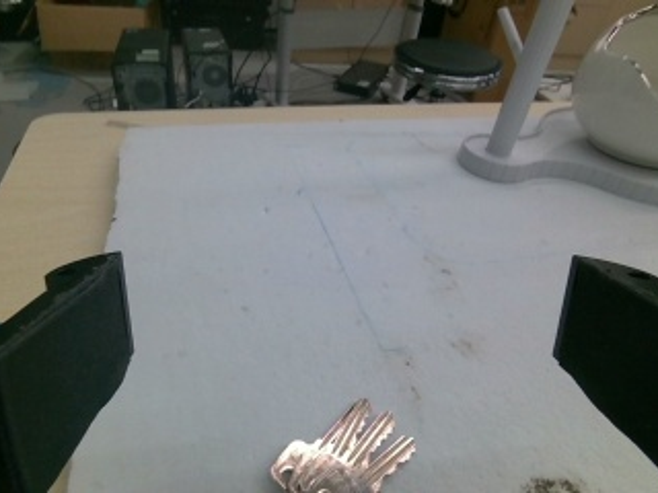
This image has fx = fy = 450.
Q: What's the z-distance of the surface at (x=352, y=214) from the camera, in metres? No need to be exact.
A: approximately 0.31 metres
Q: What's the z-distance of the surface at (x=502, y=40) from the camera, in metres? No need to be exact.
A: approximately 2.06 metres
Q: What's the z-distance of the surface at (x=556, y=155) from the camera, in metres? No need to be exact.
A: approximately 0.38 metres
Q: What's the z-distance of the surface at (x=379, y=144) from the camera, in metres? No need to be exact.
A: approximately 0.40 metres
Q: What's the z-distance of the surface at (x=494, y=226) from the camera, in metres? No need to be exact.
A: approximately 0.32 metres
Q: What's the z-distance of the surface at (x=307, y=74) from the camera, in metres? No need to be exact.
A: approximately 2.38 metres
